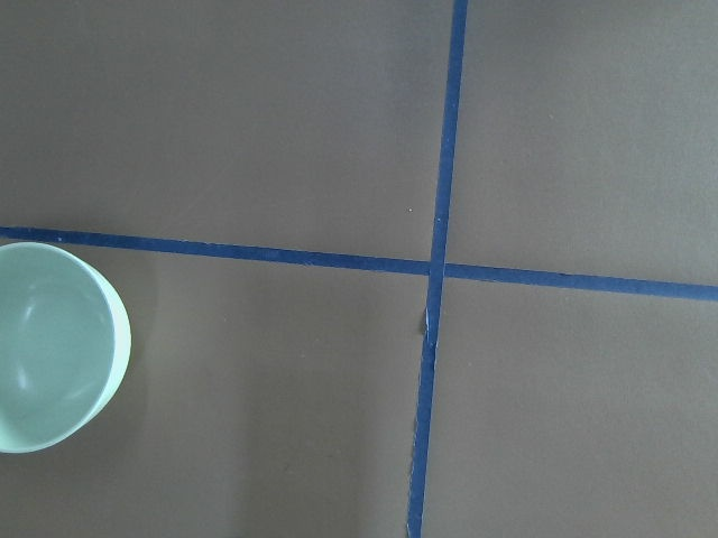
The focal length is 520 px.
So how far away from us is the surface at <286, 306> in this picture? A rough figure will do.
approximately 38 cm
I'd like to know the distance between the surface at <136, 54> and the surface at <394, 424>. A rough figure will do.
approximately 34 cm
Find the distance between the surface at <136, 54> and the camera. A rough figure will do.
approximately 41 cm
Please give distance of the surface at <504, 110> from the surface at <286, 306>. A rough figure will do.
approximately 21 cm
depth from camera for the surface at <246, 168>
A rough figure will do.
approximately 39 cm
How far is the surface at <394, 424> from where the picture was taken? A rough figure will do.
approximately 36 cm
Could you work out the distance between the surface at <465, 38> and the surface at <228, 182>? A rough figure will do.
approximately 21 cm
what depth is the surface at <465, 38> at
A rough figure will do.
approximately 38 cm
